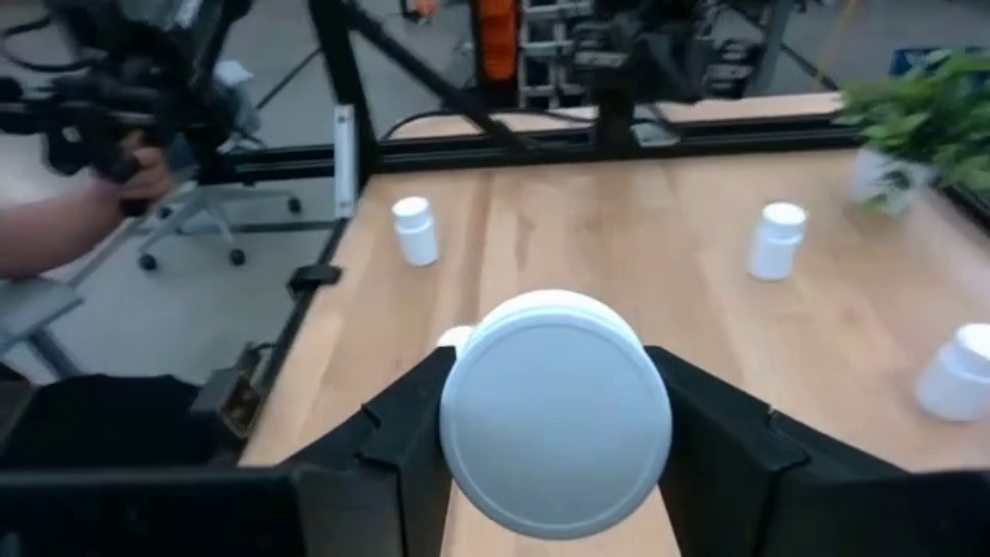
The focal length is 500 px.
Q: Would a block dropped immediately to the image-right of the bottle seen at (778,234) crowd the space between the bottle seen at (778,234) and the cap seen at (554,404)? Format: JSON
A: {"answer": "no"}
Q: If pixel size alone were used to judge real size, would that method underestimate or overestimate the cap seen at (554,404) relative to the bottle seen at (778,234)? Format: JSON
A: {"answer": "overestimate"}
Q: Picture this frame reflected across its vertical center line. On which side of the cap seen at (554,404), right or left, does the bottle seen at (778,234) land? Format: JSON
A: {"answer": "left"}
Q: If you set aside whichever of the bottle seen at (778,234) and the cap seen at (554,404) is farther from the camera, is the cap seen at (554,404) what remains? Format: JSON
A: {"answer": "yes"}
